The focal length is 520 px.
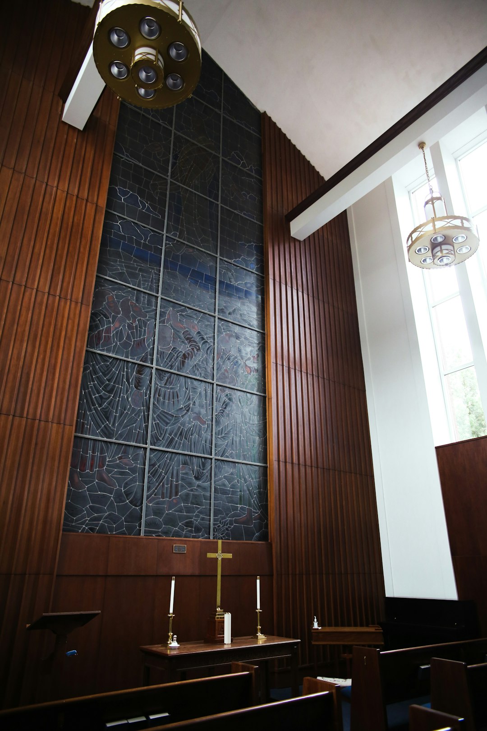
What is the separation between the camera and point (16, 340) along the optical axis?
15.6ft

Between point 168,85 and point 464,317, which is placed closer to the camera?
point 168,85

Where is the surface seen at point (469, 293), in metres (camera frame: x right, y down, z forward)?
(3.10, -0.99, 7.11)

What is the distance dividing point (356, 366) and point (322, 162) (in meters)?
3.56

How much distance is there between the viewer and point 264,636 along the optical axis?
491cm

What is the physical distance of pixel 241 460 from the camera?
241 inches

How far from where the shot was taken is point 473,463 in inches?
257

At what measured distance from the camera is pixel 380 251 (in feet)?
28.2

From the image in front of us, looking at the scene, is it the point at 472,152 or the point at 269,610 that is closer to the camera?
the point at 269,610

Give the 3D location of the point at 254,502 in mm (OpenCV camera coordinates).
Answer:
(125, 1614, 6082)

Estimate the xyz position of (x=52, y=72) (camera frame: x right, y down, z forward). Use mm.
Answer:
(-2153, -3289, 5820)

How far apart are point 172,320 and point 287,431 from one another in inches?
80.4

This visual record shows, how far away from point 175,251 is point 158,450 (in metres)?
2.48

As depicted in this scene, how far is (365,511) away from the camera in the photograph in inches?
283

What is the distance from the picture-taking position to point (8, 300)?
4809mm

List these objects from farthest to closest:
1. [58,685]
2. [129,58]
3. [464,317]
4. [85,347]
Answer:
1. [464,317]
2. [85,347]
3. [58,685]
4. [129,58]

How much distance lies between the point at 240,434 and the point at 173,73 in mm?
4058

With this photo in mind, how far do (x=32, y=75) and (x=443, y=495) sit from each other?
23.1 ft

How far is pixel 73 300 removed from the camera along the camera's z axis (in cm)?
523

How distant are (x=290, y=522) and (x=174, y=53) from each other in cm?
499

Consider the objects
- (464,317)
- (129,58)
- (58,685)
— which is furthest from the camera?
(464,317)

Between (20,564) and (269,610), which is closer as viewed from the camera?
(20,564)

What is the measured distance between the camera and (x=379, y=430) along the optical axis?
777cm
